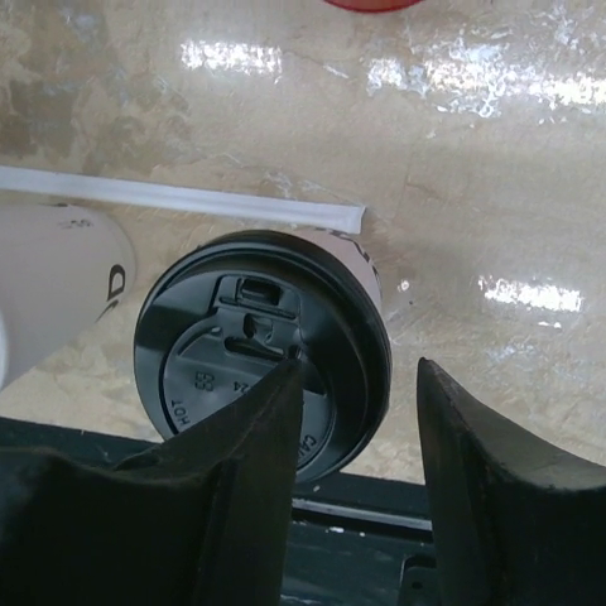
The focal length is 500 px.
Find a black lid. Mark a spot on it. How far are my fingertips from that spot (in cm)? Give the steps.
Where the fingertips would meet: at (358, 370), depth ≈ 14.9 cm
Black lid: at (256, 299), depth ≈ 14.9 cm
Forward = object depth - fingertip depth = 14.9 - 14.9 = 0.0 cm
Right of the fingertips ≈ -3.1 cm
Down from the fingertips ≈ -2.1 cm
Straight-line distance = √(forward² + right² + down²) = √(0.0² + (-3.1)² + (-2.1)²) = 3.7 cm
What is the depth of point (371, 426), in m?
0.161
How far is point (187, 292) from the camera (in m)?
0.152
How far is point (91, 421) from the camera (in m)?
0.323
